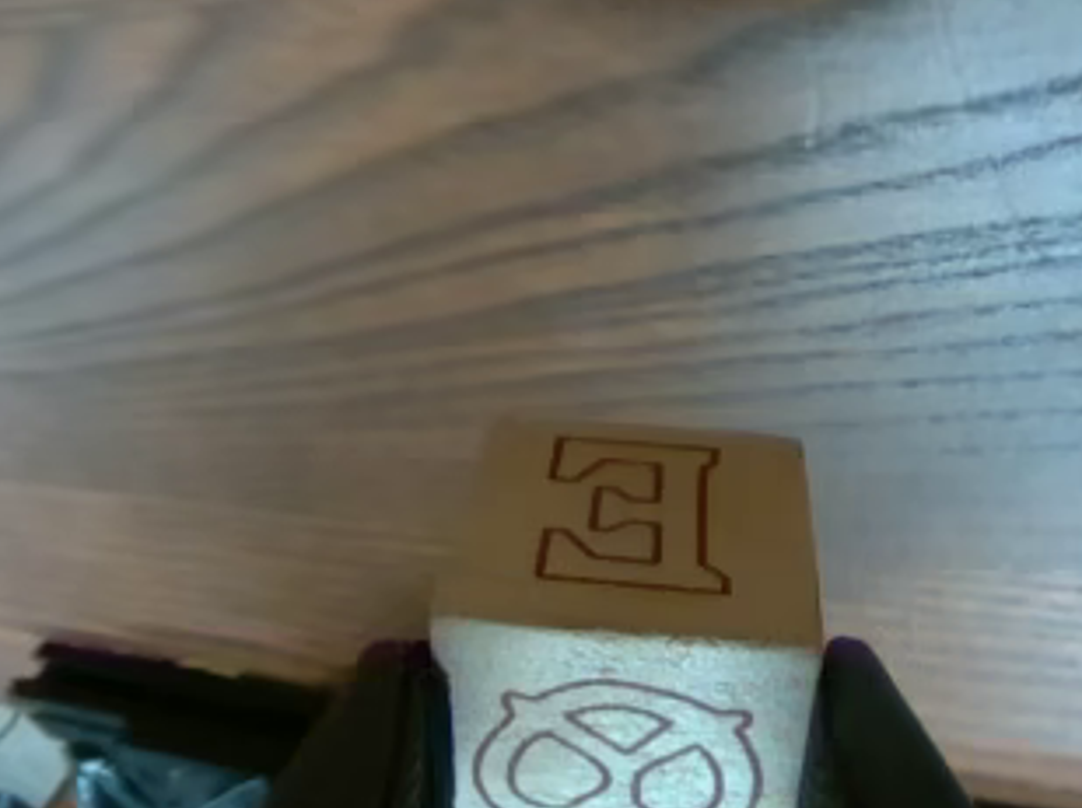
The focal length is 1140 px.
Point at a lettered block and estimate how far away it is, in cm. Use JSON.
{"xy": [632, 596], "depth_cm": 8.8}
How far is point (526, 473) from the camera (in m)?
0.100
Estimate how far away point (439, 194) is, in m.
0.181
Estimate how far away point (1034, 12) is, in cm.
13.1
